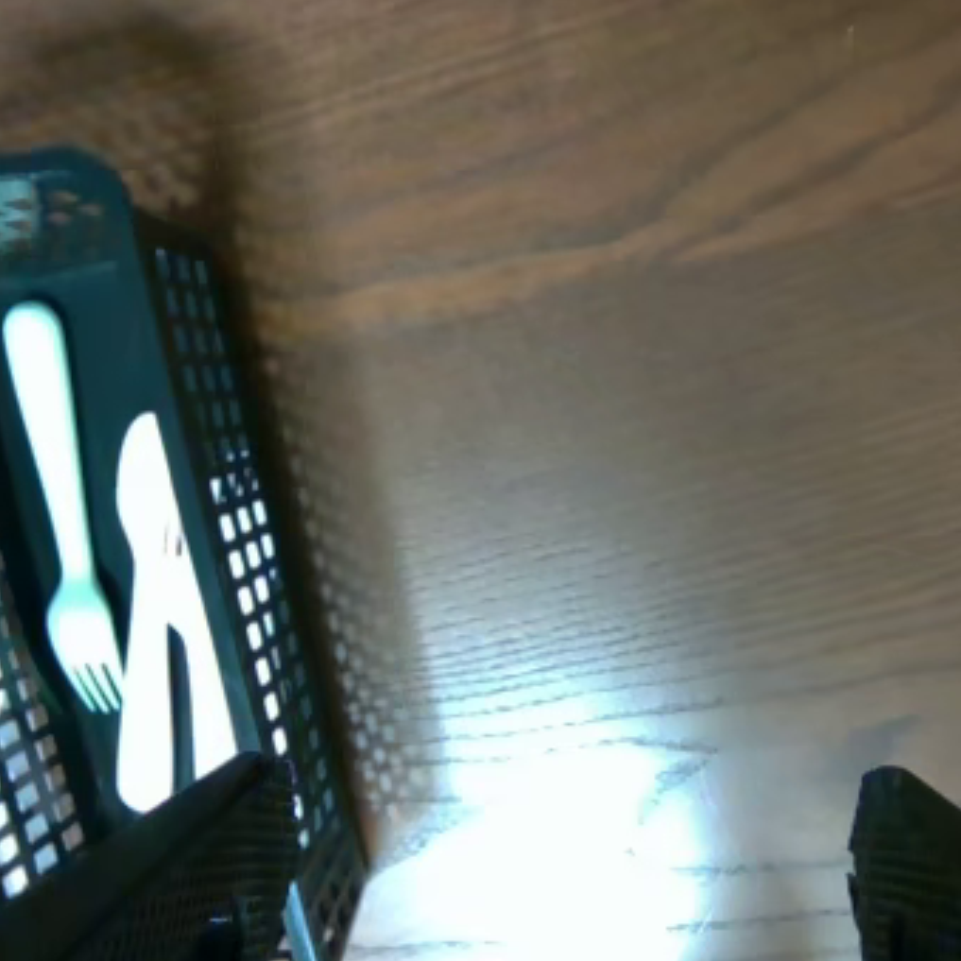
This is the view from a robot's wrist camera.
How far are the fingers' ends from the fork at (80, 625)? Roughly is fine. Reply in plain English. Something like 31 cm.
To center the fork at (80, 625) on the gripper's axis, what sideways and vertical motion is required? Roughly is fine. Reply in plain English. Go 19 cm to the left and 12 cm down.
